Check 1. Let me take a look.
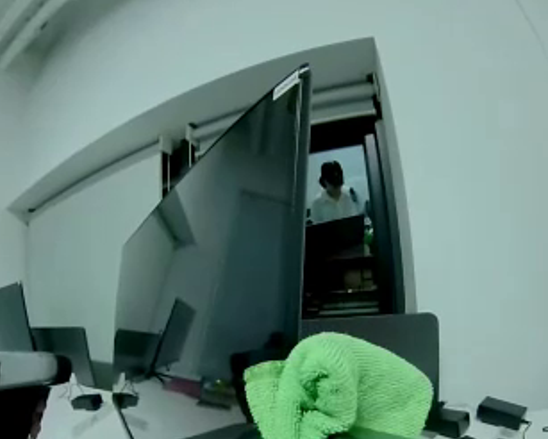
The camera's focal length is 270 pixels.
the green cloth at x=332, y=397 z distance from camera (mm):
70
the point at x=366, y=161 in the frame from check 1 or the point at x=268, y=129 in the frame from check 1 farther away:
point at x=366, y=161 in the frame from check 1
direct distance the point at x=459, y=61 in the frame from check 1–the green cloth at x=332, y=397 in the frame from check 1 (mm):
907
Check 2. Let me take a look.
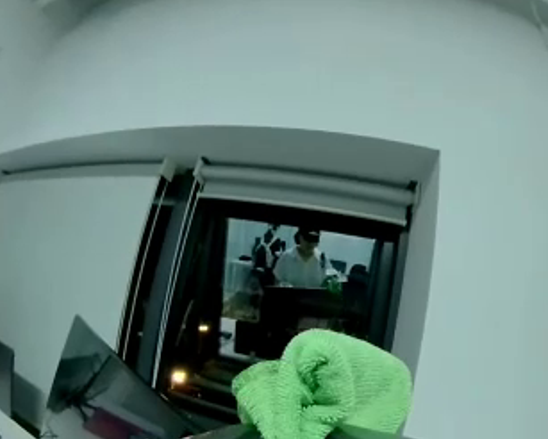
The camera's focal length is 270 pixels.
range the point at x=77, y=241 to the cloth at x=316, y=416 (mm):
1165
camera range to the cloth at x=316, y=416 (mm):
76
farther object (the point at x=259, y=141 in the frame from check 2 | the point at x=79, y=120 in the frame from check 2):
point at x=79, y=120 in the frame from check 2
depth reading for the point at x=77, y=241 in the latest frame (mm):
945
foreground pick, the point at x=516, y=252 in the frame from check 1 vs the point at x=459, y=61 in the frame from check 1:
point at x=516, y=252 in the frame from check 1
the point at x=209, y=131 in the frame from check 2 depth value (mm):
814
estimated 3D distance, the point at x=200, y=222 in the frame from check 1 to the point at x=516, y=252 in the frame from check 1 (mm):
682
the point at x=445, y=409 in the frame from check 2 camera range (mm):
404
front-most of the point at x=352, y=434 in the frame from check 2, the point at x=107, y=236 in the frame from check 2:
point at x=352, y=434 in the frame from check 2
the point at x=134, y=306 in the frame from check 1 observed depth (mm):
375
